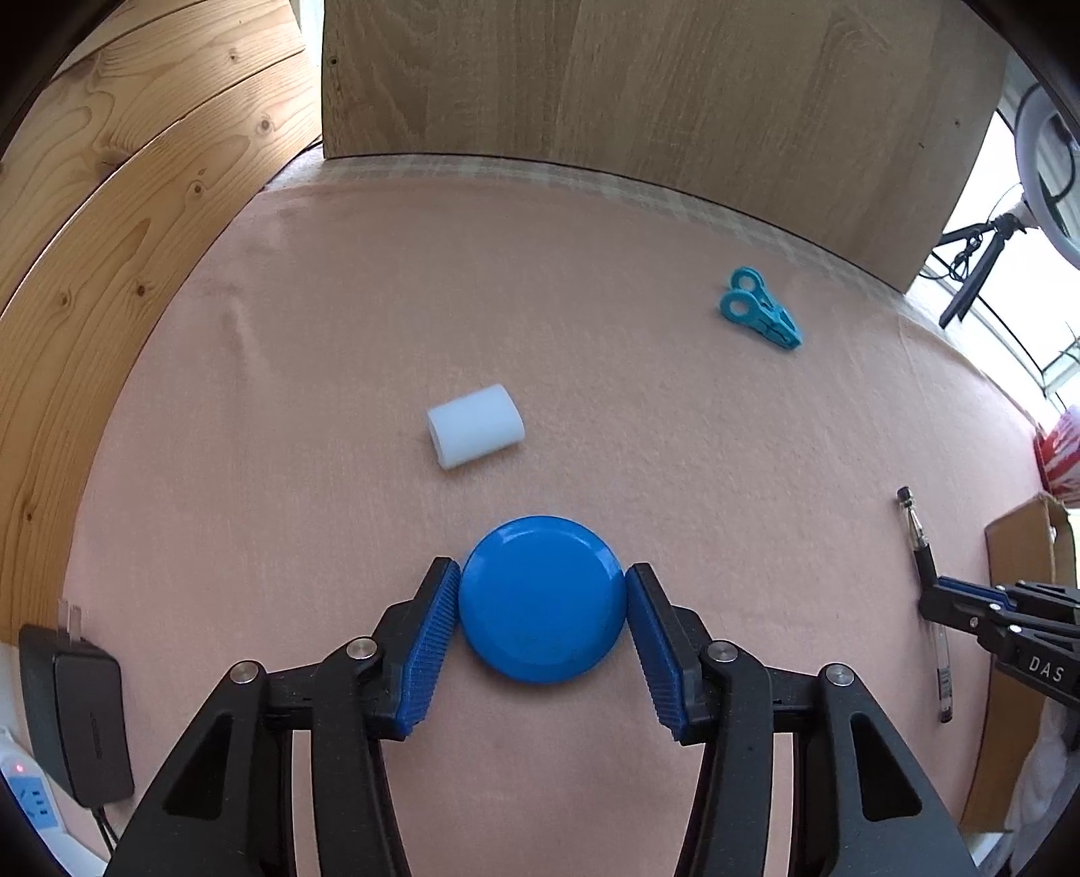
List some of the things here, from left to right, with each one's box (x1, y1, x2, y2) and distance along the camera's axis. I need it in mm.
white plastic cylinder: [427, 385, 524, 470]; 134 mm
teal plastic clip: [719, 266, 802, 350]; 180 mm

